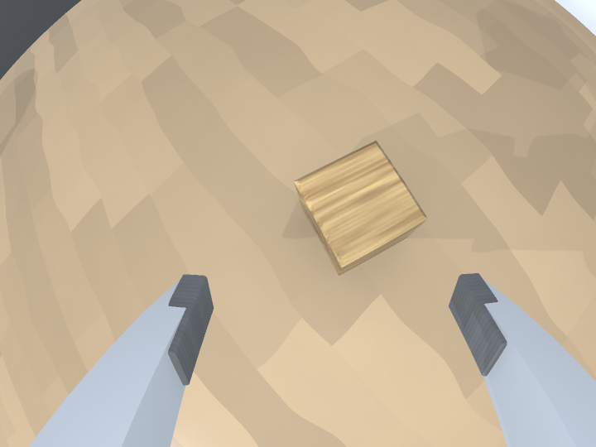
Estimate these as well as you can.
- Give me the range from the camera to point (334, 136). Use a full sentence.
- Relative to the camera, point (334, 136) sits at a depth of 131 mm.
- Please tell me whether point (267, 67) or the block seen at (358, 206) is farther from the camera. Use a full sentence.
- As for point (267, 67) and the block seen at (358, 206), the farther away is point (267, 67).
- depth of point (346, 26) relative to point (78, 271), how much more
Use a full sentence.
- Behind point (78, 271), at a greater camera distance, sits point (346, 26), by 23 mm.
- Is it the case that point (475, 185) is closer to the camera than point (108, 180)?
- yep
- Is point (264, 231) less than 60 mm away from where the picture was taken?
- nope
